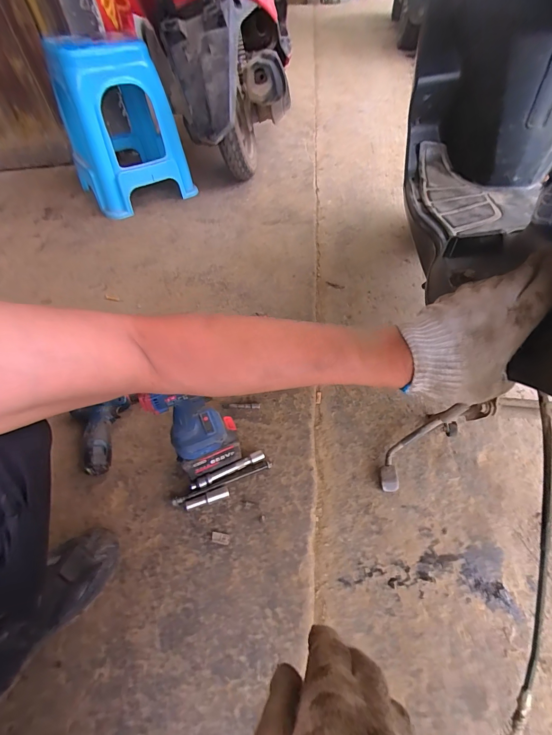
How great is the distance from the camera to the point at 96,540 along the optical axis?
0.523m

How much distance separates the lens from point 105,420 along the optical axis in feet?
2.182

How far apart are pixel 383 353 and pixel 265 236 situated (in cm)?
100.9

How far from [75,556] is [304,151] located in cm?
181.7

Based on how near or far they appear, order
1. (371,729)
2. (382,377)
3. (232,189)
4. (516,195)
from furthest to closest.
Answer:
(232,189) → (516,195) → (382,377) → (371,729)

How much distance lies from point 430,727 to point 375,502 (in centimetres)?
29.5

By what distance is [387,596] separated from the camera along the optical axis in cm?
53.5

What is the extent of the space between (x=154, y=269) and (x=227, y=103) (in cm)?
59.1

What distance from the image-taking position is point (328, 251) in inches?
46.16

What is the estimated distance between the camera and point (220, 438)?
55.8 cm

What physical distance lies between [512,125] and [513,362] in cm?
71.2

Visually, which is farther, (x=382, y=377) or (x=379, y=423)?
(x=379, y=423)

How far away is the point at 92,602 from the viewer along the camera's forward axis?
504 mm

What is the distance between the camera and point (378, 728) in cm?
16.8

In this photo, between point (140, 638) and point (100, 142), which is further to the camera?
point (100, 142)

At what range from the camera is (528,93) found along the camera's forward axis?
2.145ft

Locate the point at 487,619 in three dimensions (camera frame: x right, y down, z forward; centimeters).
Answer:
(33.2, 39.7, 51.0)

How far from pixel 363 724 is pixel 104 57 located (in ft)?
5.022

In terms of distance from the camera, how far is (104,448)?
2.072 feet

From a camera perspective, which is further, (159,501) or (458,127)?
(458,127)

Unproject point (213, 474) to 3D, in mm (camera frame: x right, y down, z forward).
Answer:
(-119, 205, 623)

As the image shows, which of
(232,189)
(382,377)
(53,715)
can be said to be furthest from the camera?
(232,189)

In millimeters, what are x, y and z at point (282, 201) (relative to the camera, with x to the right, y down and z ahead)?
(26, -674, 1319)
